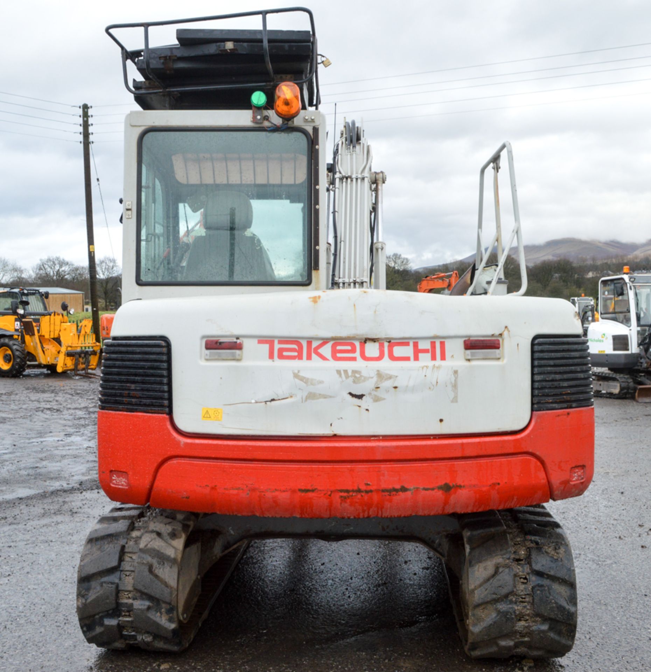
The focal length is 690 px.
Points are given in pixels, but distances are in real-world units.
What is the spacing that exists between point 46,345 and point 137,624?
17652 millimetres

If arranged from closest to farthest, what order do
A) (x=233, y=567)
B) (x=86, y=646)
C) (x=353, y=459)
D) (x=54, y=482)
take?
(x=353, y=459) → (x=86, y=646) → (x=233, y=567) → (x=54, y=482)

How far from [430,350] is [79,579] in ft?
5.93

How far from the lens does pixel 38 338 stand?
1911 centimetres

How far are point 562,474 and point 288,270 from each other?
1658mm

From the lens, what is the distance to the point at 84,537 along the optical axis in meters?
4.96

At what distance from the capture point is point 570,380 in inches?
112

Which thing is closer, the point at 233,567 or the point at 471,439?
the point at 471,439

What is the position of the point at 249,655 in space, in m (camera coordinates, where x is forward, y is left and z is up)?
(3.16, 0.35, -1.46)

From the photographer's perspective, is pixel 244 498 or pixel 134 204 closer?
pixel 244 498

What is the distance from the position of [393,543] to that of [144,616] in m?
2.28

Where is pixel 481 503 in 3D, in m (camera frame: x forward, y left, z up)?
(2.72, -0.61, -0.66)

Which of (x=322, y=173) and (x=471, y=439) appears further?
(x=322, y=173)

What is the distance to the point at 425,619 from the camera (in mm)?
3557

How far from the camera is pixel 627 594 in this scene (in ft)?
13.0

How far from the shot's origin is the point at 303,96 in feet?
12.5

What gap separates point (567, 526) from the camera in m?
5.39

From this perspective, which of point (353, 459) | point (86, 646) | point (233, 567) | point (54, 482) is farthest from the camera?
point (54, 482)

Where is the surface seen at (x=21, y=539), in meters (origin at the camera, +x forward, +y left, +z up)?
(4.99, 2.20, -1.47)

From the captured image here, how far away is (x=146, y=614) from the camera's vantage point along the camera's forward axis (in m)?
2.94

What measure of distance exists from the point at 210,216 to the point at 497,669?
2554 millimetres

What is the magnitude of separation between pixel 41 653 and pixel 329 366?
196 centimetres

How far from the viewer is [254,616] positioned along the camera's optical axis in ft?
11.8
